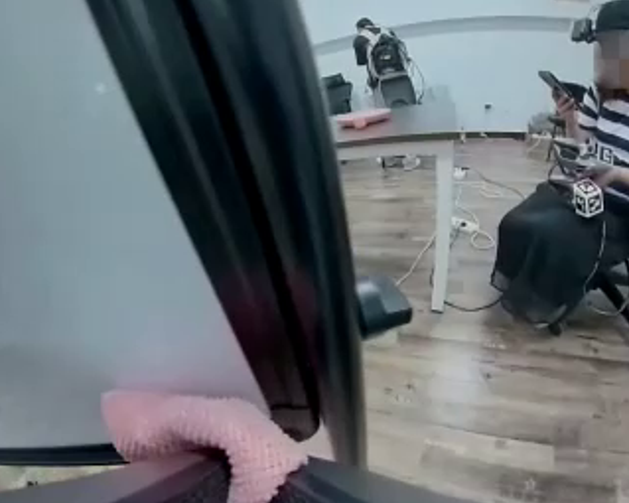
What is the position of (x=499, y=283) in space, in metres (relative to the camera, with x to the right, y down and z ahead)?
(0.796, 0.112, 1.228)

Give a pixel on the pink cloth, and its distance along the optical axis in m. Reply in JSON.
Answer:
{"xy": [186, 431], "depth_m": 0.080}

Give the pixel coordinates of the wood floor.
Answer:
[560,393]

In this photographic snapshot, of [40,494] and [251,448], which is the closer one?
[40,494]

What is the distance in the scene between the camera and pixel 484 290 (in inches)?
52.78

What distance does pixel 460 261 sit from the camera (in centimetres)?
156.1

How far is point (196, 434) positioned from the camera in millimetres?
79

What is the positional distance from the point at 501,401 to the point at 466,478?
0.967ft

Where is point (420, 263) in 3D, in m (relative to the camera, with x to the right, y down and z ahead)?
(0.570, 0.055, 1.615)

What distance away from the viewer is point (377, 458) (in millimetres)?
762

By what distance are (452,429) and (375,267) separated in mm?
958

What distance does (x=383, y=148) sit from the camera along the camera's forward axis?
0.853 metres

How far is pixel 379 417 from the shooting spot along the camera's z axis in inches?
34.87

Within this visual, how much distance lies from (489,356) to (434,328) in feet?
0.794

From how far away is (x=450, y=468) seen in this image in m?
0.708

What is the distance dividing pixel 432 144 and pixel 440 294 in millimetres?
665

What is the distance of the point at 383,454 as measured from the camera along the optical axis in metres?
0.771
